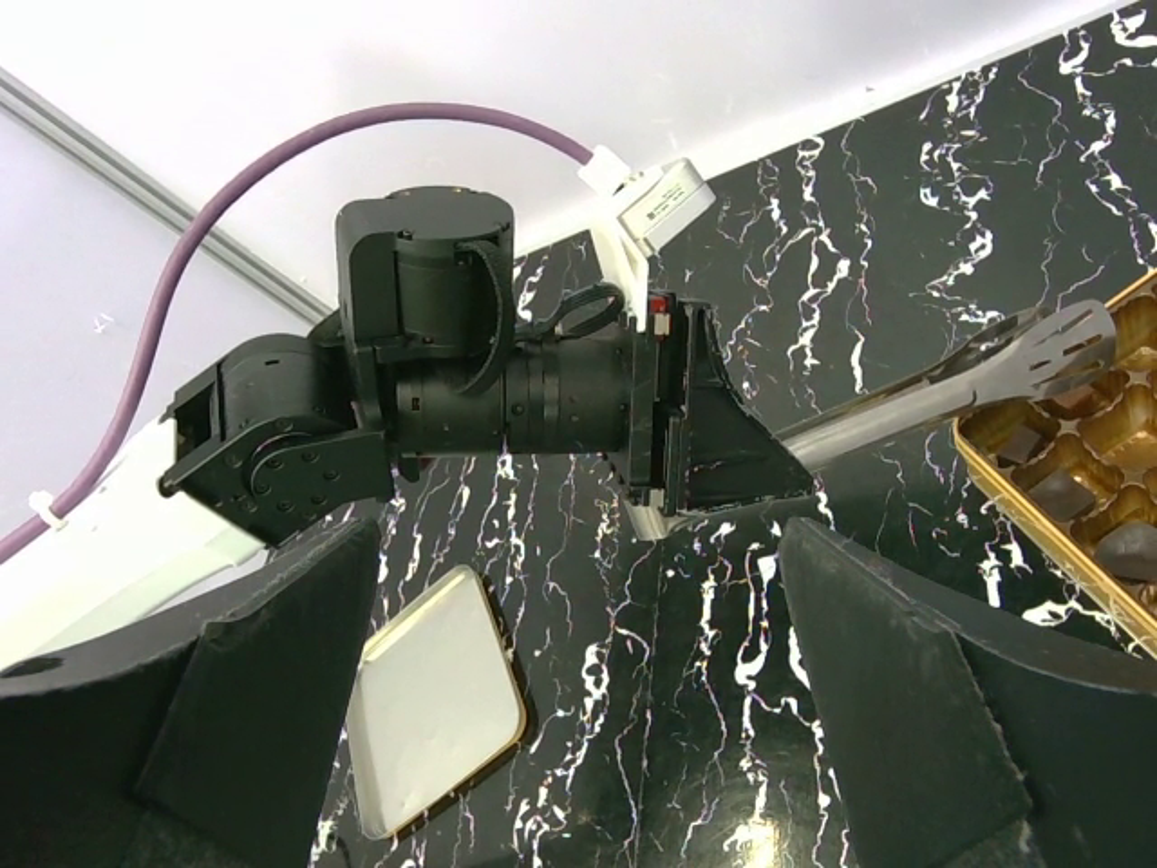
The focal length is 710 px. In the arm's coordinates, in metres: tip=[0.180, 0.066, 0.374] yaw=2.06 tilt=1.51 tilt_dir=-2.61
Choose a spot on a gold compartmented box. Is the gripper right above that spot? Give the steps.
Gold compartmented box: at (1067, 465)
Where the gripper would land: (947, 786)
Gap right in the image ≈ 0.118 m
Gap up in the image ≈ 0.158 m
Image right, in the arm's axes = (cos(yaw), sin(yaw)) = (cos(2.06), sin(2.06)) = (-0.470, 0.883)
Image up, in the arm's axes = (-sin(yaw), cos(yaw)) = (-0.883, -0.470)
Move = gap right × image right + gap up × image up = 0.118 × (-0.470, 0.883) + 0.158 × (-0.883, -0.470) = (-0.195, 0.030) m
Goal = tip + move = (0.180, 0.066) + (-0.195, 0.030) = (-0.015, 0.096) m
Distance to move = √((-0.195)² + 0.030²) = 0.197 m
Lined up (within 0.02 m)? 0.197 ≥ 0.02, so no
